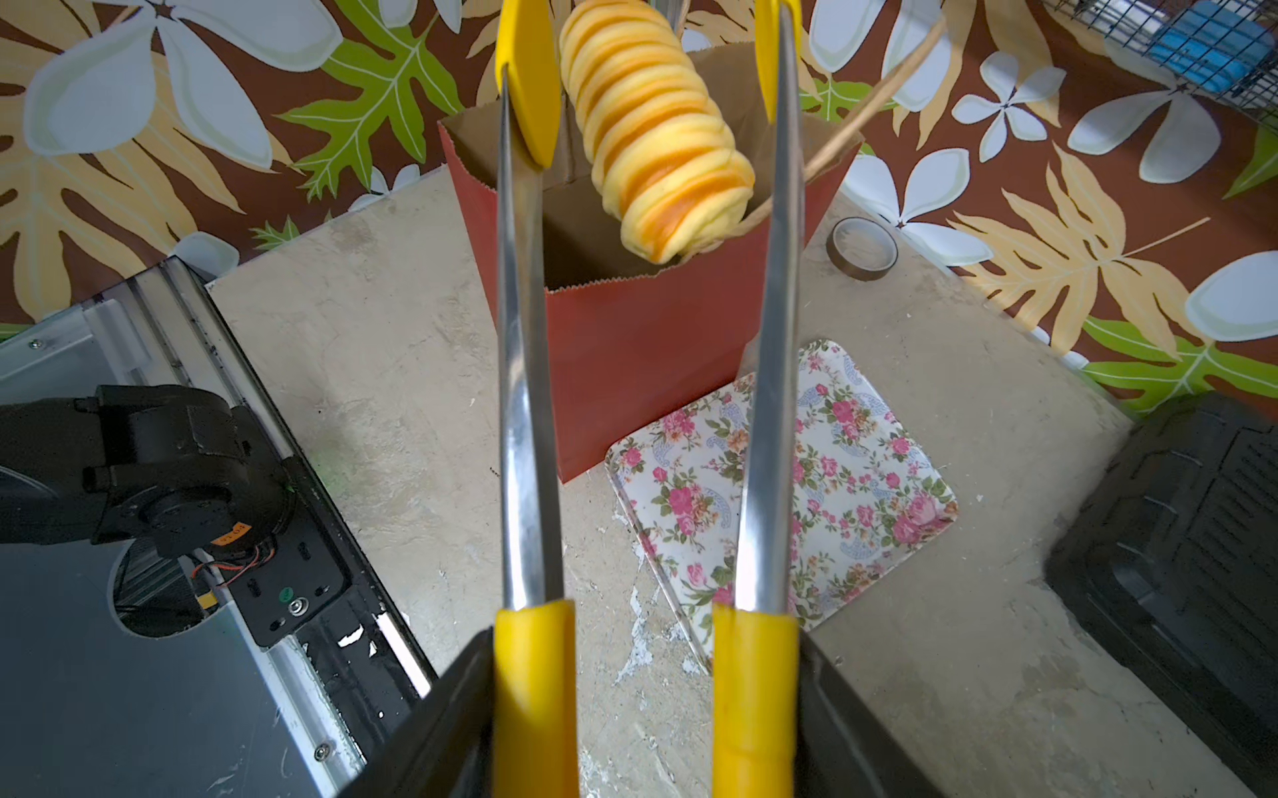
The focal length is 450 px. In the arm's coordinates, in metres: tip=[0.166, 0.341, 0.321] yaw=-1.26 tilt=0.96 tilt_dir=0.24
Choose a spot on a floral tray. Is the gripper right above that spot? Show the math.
Floral tray: at (876, 503)
Going straight down, the gripper lands at: (601, 654)
Gap right in the picture ~ 0.264 m
Gap up in the picture ~ 0.125 m
Picture right, in the arm's axes = (cos(yaw), sin(yaw)) = (cos(-1.26), sin(-1.26)) = (0.306, -0.952)
Picture up, in the arm's axes = (-sin(yaw), cos(yaw)) = (0.952, 0.306)
Move = gap right * picture right + gap up * picture up = 0.264 * (0.306, -0.952) + 0.125 * (0.952, 0.306) = (0.200, -0.213) m
Goal = tip + move = (0.166, 0.341) + (0.200, -0.213) = (0.366, 0.128) m
Length of the move = sqrt(0.200**2 + (-0.213)**2) = 0.292 m
Lined up (within 0.02 m)? 0.292 >= 0.02, so no
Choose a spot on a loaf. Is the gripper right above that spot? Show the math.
Loaf: at (671, 175)
Going straight down, the gripper lands at: (601, 654)
Gap right in the picture ~ 0.012 m
Gap up in the picture ~ 0.146 m
Picture right, in the arm's axes = (cos(yaw), sin(yaw)) = (cos(-1.26), sin(-1.26)) = (0.306, -0.952)
Picture up, in the arm's axes = (-sin(yaw), cos(yaw)) = (0.952, 0.306)
Move = gap right * picture right + gap up * picture up = 0.012 * (0.306, -0.952) + 0.146 * (0.952, 0.306) = (0.143, 0.033) m
Goal = tip + move = (0.166, 0.341) + (0.143, 0.033) = (0.309, 0.374) m
Length of the move = sqrt(0.143**2 + 0.033**2) = 0.147 m
Lined up (within 0.02 m)? 0.147 >= 0.02, so no
